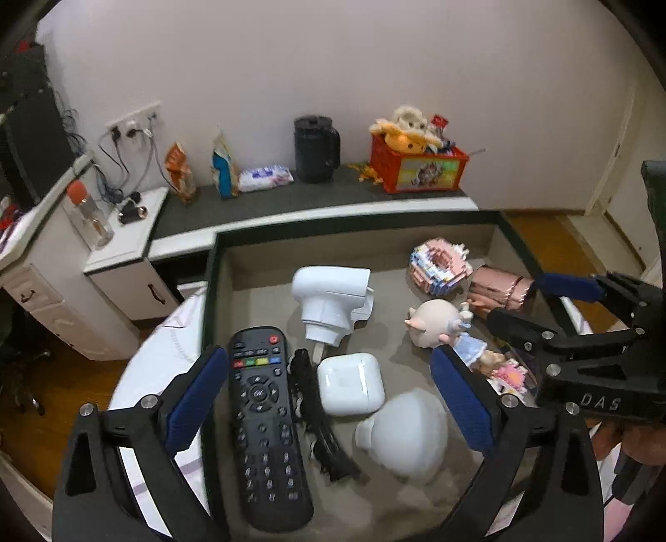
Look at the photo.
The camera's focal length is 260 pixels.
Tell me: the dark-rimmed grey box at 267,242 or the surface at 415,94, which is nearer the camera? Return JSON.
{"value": "dark-rimmed grey box at 267,242"}

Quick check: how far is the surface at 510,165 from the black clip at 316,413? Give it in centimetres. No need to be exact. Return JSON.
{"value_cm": 162}

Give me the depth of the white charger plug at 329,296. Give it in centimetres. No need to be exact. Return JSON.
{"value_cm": 17}

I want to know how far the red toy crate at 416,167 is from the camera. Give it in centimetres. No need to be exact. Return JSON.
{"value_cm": 79}

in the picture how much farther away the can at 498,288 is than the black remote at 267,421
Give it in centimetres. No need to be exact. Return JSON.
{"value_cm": 3}

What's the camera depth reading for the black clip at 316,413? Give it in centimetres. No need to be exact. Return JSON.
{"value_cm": 15}

